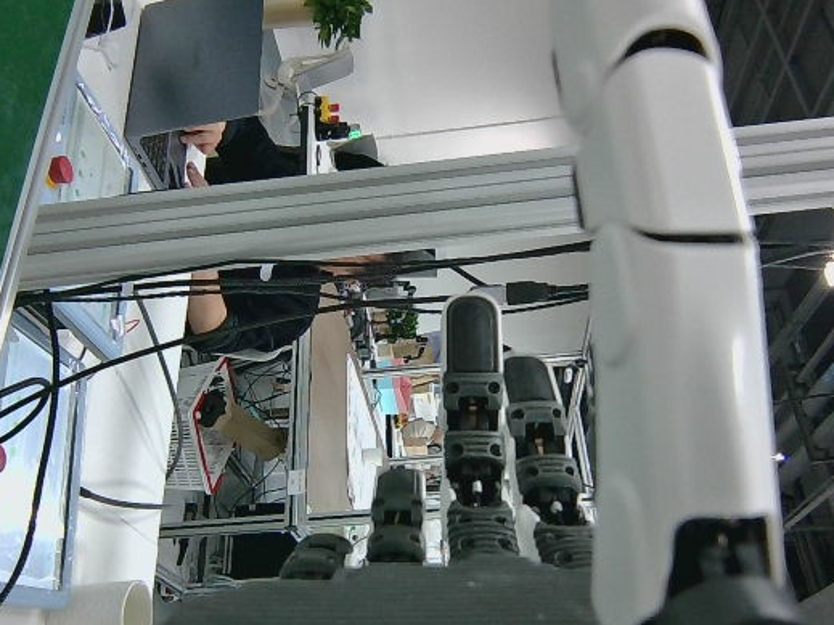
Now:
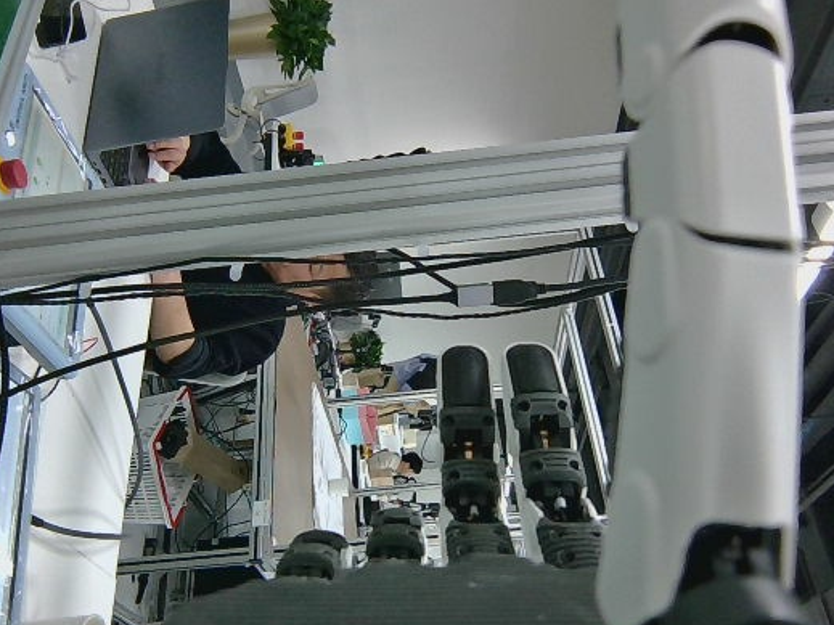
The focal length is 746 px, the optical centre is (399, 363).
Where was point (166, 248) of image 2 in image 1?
[205, 250]
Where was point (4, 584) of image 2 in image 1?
[56, 550]
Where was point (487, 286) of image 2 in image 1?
[501, 288]
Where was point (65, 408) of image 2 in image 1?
[109, 386]
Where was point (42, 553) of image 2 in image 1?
[90, 522]
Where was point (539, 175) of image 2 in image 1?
[552, 182]
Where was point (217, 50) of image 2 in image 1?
[253, 37]
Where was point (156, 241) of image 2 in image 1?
[193, 244]
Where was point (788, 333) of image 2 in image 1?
moved
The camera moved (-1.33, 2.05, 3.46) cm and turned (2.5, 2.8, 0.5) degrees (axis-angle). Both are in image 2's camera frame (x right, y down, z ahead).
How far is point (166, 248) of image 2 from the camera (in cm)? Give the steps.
Same point in image 1: (205, 250)
Lens distortion: small
Without the rotation = (205, 250) rotated by (-2.5, -2.8, -0.5) degrees = (166, 284)
Shift in y = 284 - 248 = 36 px
Pixels from centre = 284 - 363 = -79 px
Depth = (focal length * move down - pixels from centre * move ahead) / shift = (746 * 2.05 - (-79) * 3.46) / 36 = (1529.3 - (-273.34)) / 36 = 1802.64 / 36 = 50.1 cm
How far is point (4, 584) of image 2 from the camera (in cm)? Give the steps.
Same point in image 1: (56, 550)
Lens distortion: small
Without the rotation = (56, 550) rotated by (-2.5, -2.8, -0.5) degrees = (8, 593)
Shift in y = 593 - 584 = 9 px, too small to triangulate
Estimated depth ~ 78.5 cm
